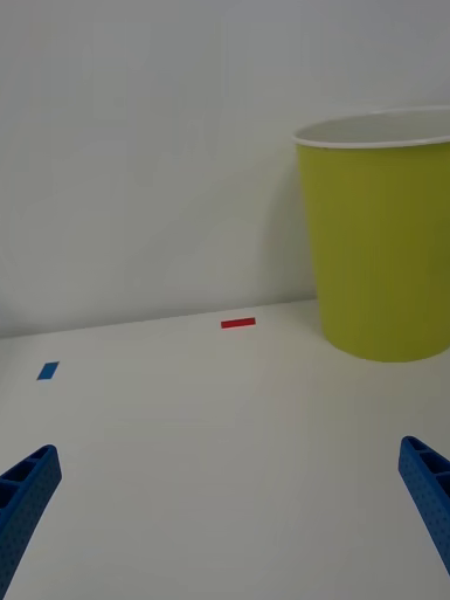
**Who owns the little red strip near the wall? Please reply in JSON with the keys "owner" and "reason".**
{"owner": null, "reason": "The photo doesn't show who owns the red strip, so I can't tell."}

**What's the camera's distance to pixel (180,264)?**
Maybe 0.63 meters.

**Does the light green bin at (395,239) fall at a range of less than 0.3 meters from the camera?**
No

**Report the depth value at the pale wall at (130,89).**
The camera is 0.53 meters from the pale wall at (130,89).

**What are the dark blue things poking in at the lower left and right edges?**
Gripper fingers

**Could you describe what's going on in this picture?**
A yellow-green, bucket-like container with a white rim stands on a white surface, close to a pale wall. A small red strip and a small blue patch are also on the surface. The tips of two blue gripper fingers show at the lower left and right edges.

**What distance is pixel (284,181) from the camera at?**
I'd estimate 0.58 meters.

